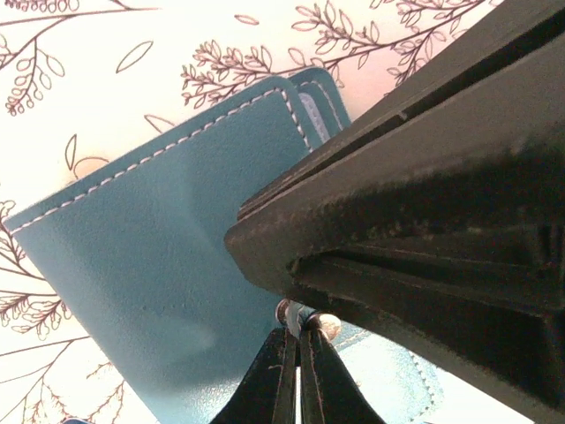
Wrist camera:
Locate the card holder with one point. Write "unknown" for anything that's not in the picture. (146, 256)
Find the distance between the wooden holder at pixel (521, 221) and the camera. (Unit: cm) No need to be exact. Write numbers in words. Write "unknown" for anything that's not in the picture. unknown
